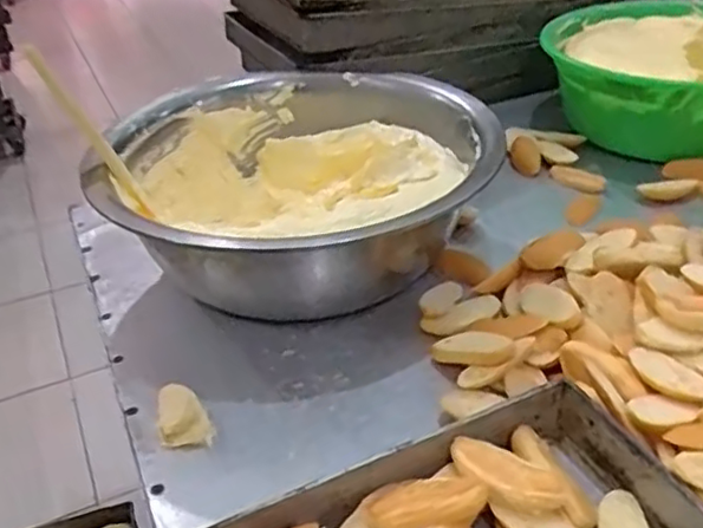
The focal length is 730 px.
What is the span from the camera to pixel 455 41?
124.6 cm

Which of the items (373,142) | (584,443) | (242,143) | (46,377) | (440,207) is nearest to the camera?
(584,443)

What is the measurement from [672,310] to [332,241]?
323mm

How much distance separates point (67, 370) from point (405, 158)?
1.13 m

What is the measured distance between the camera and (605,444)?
58.6cm

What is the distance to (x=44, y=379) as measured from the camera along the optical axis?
1.62 meters

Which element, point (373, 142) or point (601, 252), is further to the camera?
point (373, 142)

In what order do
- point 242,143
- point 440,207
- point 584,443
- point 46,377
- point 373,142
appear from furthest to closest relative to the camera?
point 46,377, point 242,143, point 373,142, point 440,207, point 584,443

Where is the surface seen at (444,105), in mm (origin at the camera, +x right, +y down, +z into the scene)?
(118, -201, 922)

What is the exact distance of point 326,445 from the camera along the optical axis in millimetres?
665

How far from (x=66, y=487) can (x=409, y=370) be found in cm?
121.0

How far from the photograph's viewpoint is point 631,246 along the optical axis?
79.0cm

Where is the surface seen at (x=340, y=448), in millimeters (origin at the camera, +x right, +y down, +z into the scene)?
(-10, 169, 664)

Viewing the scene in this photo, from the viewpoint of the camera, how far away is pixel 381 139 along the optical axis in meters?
0.90

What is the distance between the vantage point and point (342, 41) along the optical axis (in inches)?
44.25

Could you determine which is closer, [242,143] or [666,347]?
[666,347]

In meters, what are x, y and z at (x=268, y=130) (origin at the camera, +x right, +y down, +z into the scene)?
(-0.120, -0.193, 1.052)

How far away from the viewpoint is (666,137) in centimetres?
103.8

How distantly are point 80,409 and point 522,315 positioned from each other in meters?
1.18

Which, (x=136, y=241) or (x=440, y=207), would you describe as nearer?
(x=440, y=207)

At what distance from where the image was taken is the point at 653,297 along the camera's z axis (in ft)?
2.22

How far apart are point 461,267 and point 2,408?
1161mm

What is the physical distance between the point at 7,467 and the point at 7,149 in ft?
4.46
